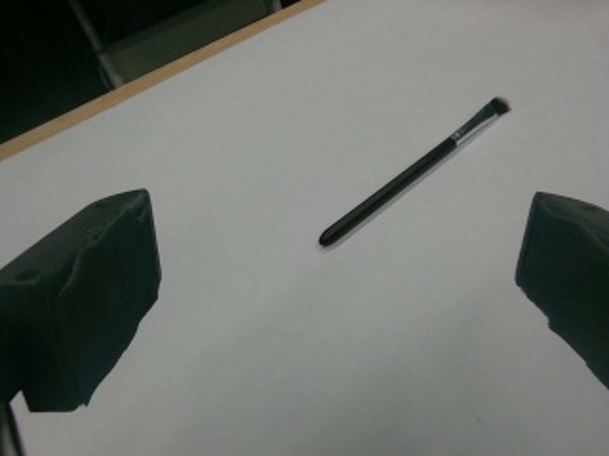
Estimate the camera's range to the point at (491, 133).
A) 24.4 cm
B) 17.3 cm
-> A) 24.4 cm
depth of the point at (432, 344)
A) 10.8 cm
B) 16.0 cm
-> B) 16.0 cm
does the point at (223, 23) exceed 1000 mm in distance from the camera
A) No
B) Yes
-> B) Yes
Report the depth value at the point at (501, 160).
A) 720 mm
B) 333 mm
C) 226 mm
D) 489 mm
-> C) 226 mm
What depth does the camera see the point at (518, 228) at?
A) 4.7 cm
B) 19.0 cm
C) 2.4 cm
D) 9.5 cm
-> B) 19.0 cm
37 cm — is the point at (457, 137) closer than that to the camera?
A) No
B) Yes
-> B) Yes
